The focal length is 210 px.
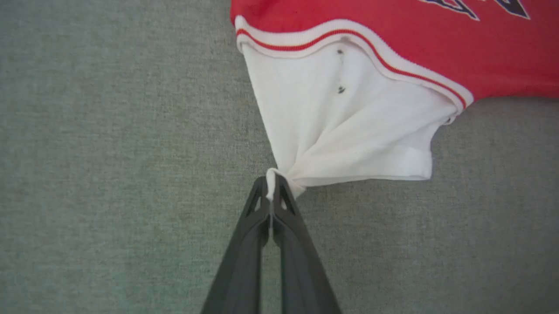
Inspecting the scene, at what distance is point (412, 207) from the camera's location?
0.13 m

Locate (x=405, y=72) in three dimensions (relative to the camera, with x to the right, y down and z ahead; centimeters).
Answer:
(8.3, -5.2, 13.7)

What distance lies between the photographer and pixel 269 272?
11.6 centimetres

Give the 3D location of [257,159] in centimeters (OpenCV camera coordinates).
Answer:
(-1.1, 0.4, 12.0)

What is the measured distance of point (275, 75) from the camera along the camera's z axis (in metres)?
0.12

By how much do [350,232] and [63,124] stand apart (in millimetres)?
167

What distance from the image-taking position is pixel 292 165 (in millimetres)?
116

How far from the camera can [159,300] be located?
104 mm

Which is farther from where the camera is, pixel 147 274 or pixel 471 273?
pixel 471 273

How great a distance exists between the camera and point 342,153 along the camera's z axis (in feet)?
0.39

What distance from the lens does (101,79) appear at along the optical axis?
117 mm

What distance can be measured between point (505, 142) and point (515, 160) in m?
0.01

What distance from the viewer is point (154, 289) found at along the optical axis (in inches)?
4.12

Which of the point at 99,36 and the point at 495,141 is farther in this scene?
the point at 495,141

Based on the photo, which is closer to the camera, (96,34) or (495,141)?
(96,34)

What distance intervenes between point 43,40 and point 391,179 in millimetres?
223

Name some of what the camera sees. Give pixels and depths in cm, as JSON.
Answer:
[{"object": "white sleeve", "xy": [341, 131], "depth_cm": 12.1}]

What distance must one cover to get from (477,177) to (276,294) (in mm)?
147
